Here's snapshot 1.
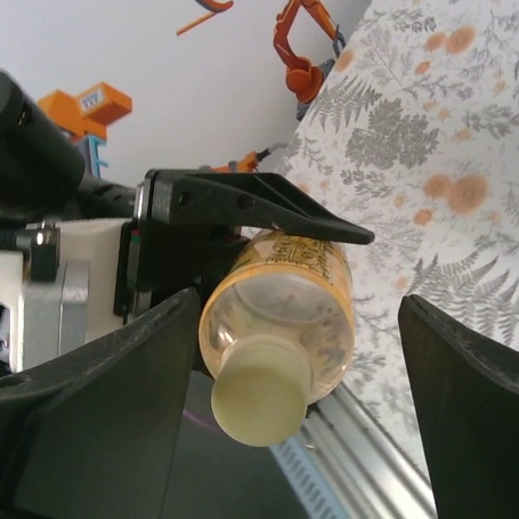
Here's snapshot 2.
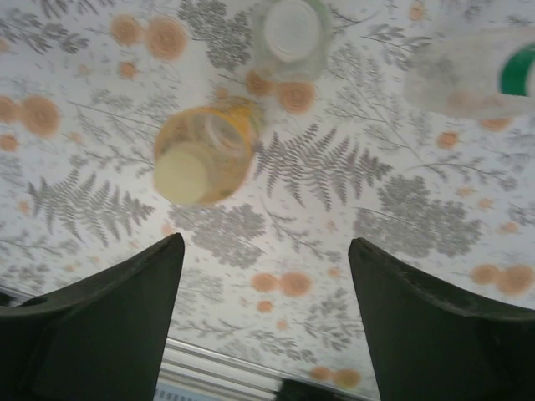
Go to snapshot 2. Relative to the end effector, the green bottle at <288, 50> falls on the right.
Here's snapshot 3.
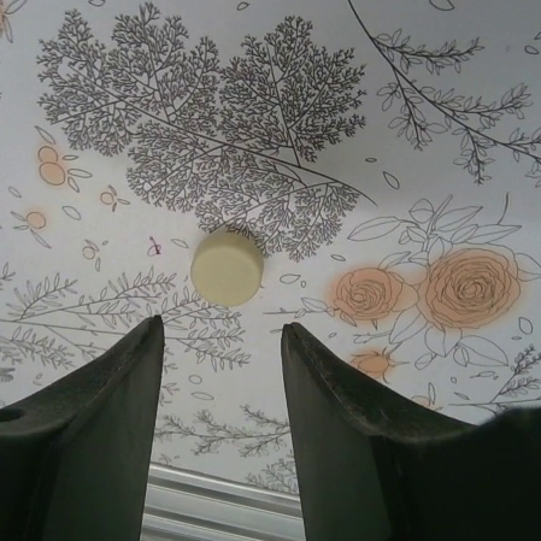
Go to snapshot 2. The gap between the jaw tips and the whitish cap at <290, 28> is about 5 in.
